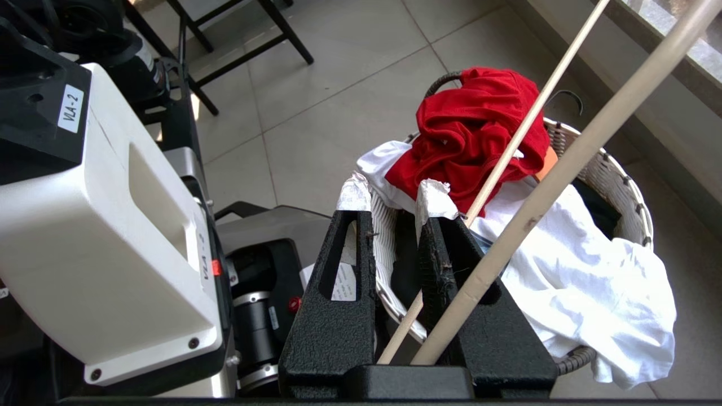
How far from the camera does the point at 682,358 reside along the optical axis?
24.45 inches

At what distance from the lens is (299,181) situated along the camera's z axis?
1.093 m

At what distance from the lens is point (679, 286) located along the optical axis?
663mm

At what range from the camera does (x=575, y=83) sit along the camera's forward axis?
88.4 cm

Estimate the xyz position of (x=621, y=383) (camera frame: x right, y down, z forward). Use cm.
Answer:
(26.9, 18.6, 37.8)

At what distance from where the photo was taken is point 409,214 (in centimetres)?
59.3

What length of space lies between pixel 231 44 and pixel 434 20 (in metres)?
0.860

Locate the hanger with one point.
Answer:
(572, 166)

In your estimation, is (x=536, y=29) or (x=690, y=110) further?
(x=536, y=29)

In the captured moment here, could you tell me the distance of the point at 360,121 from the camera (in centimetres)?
109.6

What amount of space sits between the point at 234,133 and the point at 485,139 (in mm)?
1047

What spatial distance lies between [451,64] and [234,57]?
90.0 cm

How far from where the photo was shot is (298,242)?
695 millimetres

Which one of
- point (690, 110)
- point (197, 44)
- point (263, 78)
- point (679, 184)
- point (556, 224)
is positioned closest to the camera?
point (556, 224)

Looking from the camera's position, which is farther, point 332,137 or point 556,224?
point 332,137

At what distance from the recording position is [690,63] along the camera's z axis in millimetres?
540

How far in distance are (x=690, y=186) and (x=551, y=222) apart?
1.392 feet

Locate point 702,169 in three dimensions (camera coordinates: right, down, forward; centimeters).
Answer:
(57.3, -5.8, 61.5)
